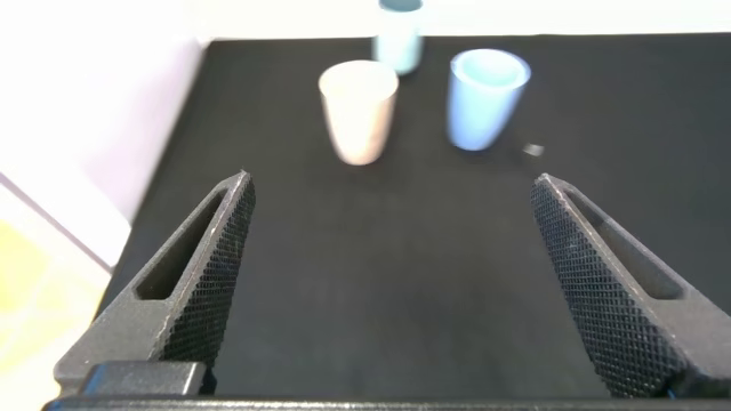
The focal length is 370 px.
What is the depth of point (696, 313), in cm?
7.2
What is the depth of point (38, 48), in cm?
32.8
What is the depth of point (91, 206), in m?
0.375
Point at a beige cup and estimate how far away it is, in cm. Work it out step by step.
Position in the image: (359, 83)
Edge pixels: (354, 61), (373, 161)
Apparent size = √((373 − 354)² + (161 − 61)²) = 102 px
True size ≈ 11.7 cm
Depth = focal length × true size ÷ apparent size = 370 × 11.7 ÷ 102 = 42.4 cm
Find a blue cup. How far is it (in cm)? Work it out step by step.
Position in the image: (491, 73)
Edge pixels: (482, 149), (493, 49)
Apparent size = √((493 − 482)² + (149 − 49)²) = 101 px
True size ≈ 11.7 cm
Depth = focal length × true size ÷ apparent size = 370 × 11.7 ÷ 101 = 42.9 cm
